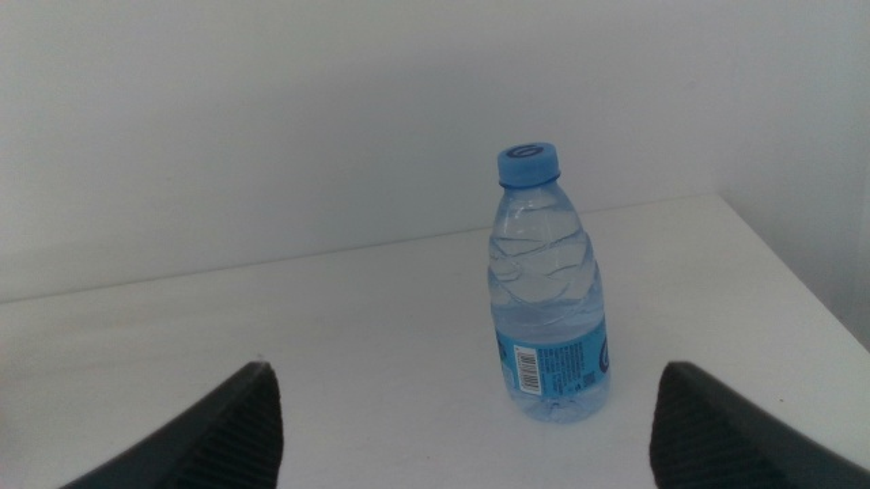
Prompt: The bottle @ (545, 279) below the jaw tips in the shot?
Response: No.

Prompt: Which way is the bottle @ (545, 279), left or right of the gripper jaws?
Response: For the bottle @ (545, 279), it's right.

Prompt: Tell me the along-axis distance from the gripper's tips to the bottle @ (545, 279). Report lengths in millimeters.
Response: Roughly 202mm.

